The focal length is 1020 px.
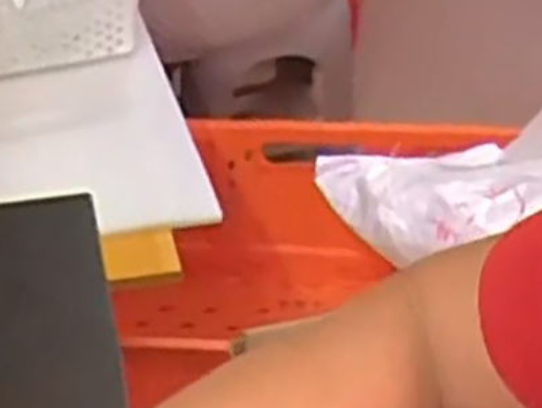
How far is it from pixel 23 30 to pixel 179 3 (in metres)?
0.53

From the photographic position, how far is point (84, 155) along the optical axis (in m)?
0.95

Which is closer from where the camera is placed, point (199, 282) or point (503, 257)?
point (503, 257)

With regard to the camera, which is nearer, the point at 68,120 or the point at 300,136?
the point at 68,120

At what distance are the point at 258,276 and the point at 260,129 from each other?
0.773 ft

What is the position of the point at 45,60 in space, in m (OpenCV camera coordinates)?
(-0.224, -0.143, 1.004)

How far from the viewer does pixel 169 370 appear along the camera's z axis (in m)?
1.05

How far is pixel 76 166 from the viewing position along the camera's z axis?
37.35 inches

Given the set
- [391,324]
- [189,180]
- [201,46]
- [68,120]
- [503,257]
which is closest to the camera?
[503,257]

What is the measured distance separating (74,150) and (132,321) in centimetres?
53.4

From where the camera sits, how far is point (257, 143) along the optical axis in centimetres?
135.7

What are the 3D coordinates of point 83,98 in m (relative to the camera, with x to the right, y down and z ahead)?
(-0.182, -0.103, 0.983)

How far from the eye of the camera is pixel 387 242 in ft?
3.43

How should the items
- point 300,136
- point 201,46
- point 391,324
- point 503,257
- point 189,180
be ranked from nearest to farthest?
point 503,257, point 391,324, point 189,180, point 300,136, point 201,46

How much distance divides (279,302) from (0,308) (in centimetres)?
105.5

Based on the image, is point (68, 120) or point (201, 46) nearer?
point (68, 120)

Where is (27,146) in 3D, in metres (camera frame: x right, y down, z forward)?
(-0.233, -0.056, 0.964)

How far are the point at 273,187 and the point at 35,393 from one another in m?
0.96

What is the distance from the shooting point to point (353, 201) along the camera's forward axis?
3.401ft

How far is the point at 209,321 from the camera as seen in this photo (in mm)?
1474

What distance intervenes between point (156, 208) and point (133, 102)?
133mm

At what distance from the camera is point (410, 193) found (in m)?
1.01

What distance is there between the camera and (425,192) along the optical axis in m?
0.99
